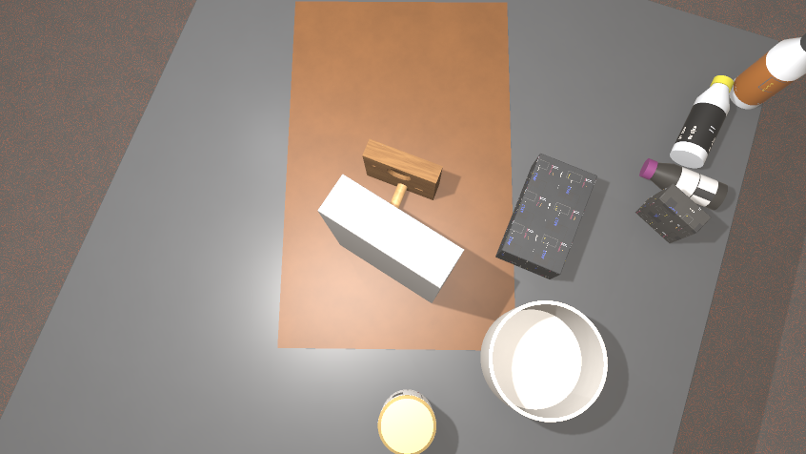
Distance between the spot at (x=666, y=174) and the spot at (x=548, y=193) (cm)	18.8 cm
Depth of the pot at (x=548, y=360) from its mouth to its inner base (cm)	9.6 cm
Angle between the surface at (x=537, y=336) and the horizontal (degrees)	0 deg
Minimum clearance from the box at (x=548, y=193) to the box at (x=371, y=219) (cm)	7.3 cm
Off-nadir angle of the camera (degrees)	11 deg
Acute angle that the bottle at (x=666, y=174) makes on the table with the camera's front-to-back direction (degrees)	64 deg
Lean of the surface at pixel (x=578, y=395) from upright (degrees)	1 deg
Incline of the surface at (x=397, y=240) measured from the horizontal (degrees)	0 deg
